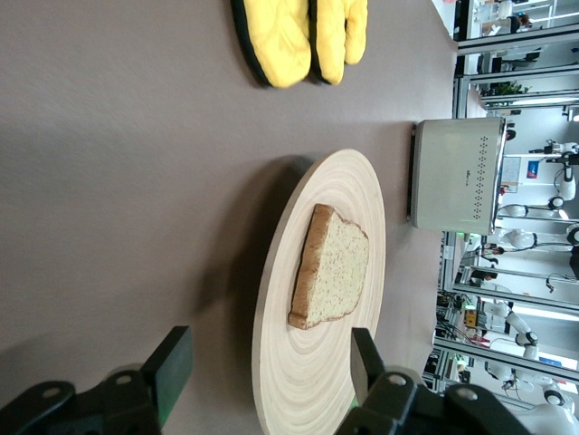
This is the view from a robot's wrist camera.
(1) What distance is the toast @ (332,268) from the camera at (millimetres)? Just the number.
Solution: 352
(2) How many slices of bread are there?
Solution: There is one slice of bread.
(3) Judging by depth only, is pixel (23,246) nearer to the viewer than pixel (301,414)?
Solution: Yes.
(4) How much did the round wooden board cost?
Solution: I can't tell its price from the photo.
(5) What's the camera depth reading for pixel (48,253) (millimetres)? Just the number.
Solution: 157
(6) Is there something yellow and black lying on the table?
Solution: Yes, there is.
(7) Relative to the camera, is pixel (176,293) farther off than pixel (405,388)?
Solution: Yes.
